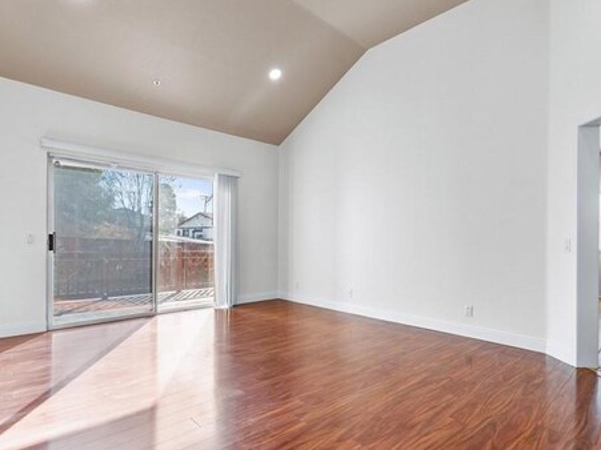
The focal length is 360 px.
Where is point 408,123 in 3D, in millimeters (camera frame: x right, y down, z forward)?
(1428, -1336, 4784)

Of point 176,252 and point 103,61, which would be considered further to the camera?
point 176,252

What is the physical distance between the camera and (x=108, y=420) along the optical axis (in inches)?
88.8

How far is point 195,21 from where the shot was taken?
409 cm

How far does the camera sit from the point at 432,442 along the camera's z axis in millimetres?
1960

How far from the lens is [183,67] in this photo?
4632 millimetres

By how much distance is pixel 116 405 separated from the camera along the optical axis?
2.46 m

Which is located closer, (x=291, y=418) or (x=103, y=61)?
(x=291, y=418)

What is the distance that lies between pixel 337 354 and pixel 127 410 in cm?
190

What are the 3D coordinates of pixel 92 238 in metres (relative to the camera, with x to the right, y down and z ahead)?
(-2.70, 0.19, 4.78)

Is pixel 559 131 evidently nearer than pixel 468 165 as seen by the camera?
Yes

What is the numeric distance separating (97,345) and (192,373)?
4.73 ft

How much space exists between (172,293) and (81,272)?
4.30 feet

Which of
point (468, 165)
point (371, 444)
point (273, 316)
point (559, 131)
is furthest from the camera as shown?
point (273, 316)

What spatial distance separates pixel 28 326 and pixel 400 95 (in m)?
5.39

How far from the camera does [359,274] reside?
17.6 feet

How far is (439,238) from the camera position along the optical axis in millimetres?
4381

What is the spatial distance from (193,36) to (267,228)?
3320 mm

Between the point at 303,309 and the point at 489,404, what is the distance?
3558 millimetres

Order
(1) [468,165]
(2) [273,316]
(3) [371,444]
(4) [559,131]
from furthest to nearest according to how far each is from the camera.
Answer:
(2) [273,316] → (1) [468,165] → (4) [559,131] → (3) [371,444]

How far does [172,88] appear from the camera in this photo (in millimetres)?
4890

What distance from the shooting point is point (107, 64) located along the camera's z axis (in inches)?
169

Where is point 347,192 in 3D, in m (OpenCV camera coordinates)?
(0.73, -0.50, 5.61)
